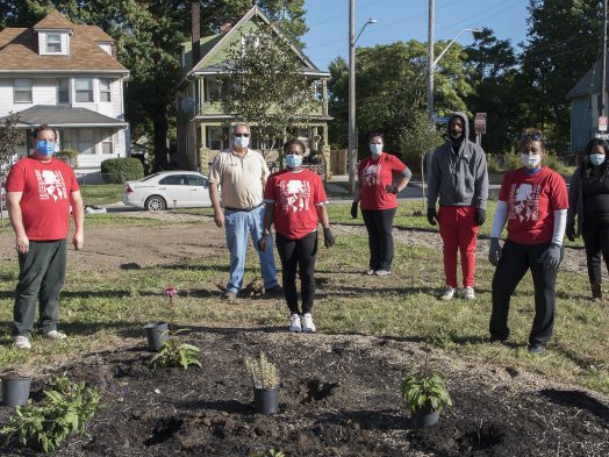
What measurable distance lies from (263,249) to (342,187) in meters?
30.7

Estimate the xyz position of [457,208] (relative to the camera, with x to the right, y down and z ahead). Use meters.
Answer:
(1.60, -0.21, 9.02)

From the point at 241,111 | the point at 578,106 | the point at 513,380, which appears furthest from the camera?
the point at 578,106

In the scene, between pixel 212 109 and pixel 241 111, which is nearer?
pixel 241 111

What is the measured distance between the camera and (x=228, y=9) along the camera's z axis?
52.7 meters

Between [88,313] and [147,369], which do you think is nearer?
[147,369]

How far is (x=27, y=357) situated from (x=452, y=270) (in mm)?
4336

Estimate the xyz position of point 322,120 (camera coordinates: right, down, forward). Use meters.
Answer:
(1.07, -6.21, 50.40)

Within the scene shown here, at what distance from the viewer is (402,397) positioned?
573cm

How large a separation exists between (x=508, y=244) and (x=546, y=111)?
6791 cm

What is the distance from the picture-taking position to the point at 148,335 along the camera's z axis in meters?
7.14

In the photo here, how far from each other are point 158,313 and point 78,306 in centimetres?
106

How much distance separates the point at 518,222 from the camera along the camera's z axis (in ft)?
23.2

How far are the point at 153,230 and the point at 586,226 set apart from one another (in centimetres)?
1111

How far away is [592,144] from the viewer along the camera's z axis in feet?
28.9

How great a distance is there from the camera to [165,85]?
176 ft

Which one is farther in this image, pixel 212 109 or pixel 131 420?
pixel 212 109

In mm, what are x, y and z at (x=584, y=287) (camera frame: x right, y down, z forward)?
(3301, 700, 10063)

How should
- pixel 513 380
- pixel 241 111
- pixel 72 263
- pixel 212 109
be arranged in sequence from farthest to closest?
pixel 212 109, pixel 241 111, pixel 72 263, pixel 513 380

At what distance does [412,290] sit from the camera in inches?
386

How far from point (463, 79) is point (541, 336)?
55.3m

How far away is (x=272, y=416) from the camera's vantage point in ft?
18.1

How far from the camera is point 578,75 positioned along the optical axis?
6889cm
